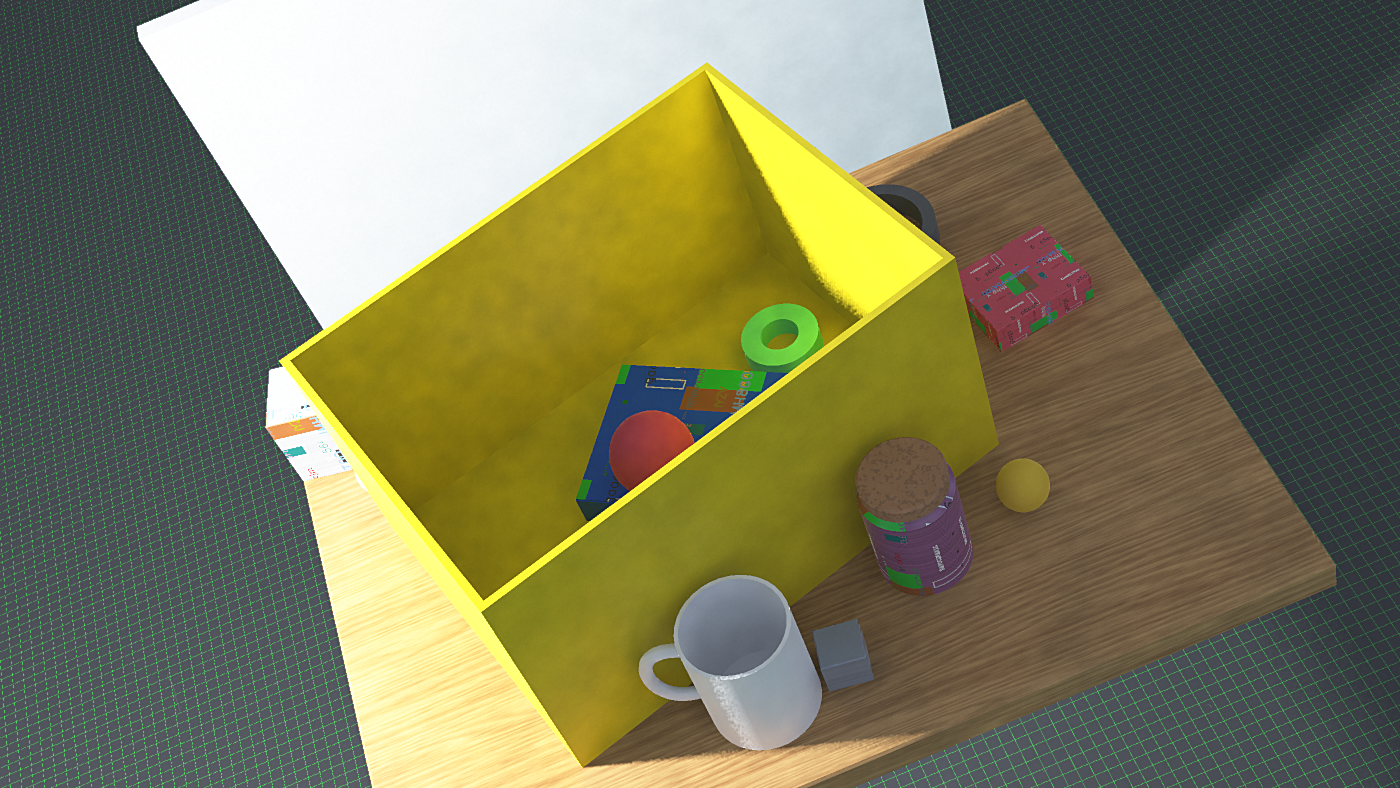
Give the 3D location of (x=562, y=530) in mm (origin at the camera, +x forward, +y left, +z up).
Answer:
(1562, 109, -108)

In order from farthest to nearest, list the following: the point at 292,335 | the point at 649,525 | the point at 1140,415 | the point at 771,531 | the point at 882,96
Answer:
the point at 292,335
the point at 882,96
the point at 1140,415
the point at 771,531
the point at 649,525

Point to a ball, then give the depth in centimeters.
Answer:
(1022,485), 143.7 centimeters

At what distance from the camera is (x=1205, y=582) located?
1.392m

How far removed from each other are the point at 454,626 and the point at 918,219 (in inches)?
20.33

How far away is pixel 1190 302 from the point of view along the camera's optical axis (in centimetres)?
269.4

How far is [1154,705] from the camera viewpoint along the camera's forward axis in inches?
92.37

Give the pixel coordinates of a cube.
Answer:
(843, 655)

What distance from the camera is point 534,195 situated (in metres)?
1.494

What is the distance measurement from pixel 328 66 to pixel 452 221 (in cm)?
24.8

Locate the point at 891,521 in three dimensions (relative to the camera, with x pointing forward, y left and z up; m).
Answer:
(1.370, -0.133, -0.089)

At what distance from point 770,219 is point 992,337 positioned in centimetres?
20.9

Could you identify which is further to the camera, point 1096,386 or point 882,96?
point 882,96

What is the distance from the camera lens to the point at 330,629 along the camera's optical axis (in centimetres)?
273.1

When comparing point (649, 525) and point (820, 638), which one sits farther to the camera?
point (820, 638)

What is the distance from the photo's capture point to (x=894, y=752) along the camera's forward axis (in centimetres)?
137.8

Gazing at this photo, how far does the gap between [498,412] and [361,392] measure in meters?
0.139

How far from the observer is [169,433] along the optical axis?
119.76 inches

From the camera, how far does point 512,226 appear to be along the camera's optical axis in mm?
1498
